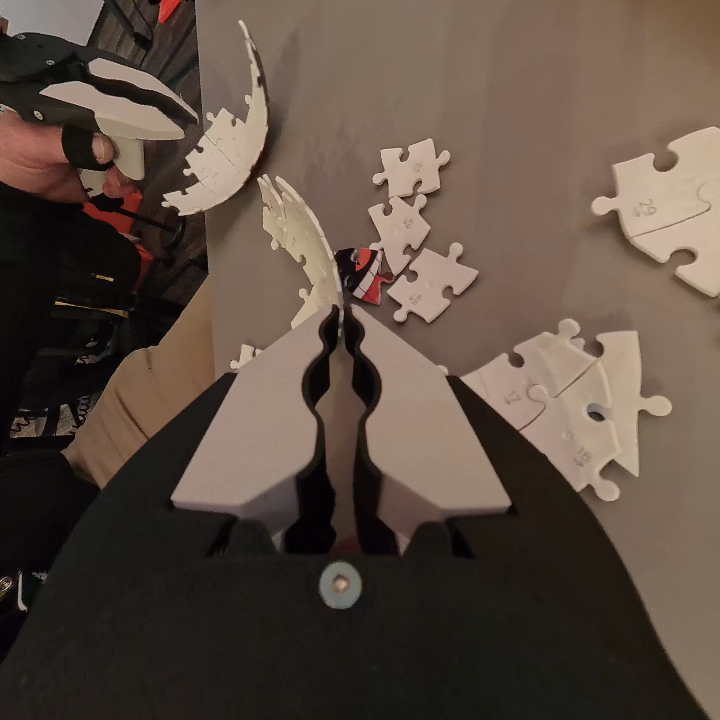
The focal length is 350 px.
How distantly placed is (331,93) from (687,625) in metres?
0.274

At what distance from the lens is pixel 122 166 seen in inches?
10.55

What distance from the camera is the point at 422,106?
0.546ft

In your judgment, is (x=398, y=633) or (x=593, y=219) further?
(x=593, y=219)

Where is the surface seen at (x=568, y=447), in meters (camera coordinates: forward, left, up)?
(0.118, -0.065, -0.027)

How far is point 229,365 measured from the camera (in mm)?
237

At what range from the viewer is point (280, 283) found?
0.700 ft

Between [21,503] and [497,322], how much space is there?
40.7 centimetres

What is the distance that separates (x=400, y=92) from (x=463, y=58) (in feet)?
0.107

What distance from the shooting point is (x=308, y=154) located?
0.213m

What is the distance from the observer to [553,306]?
12.6 cm

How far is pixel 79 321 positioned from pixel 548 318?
160.0 cm

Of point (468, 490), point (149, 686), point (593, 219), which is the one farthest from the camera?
point (593, 219)

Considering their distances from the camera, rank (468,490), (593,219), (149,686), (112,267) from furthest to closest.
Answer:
(112,267), (593,219), (468,490), (149,686)

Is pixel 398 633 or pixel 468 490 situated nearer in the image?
pixel 398 633

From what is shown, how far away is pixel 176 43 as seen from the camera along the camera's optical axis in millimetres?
2177

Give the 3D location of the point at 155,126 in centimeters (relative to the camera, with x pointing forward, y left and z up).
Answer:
(23.9, 14.9, 17.2)

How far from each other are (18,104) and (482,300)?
0.329 m

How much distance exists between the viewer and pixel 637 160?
108 mm

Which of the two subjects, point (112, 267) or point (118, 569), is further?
point (112, 267)

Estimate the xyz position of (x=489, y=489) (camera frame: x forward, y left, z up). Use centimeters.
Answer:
(7.0, -2.4, -2.4)

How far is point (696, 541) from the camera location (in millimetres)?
101

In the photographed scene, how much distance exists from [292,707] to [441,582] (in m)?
0.023
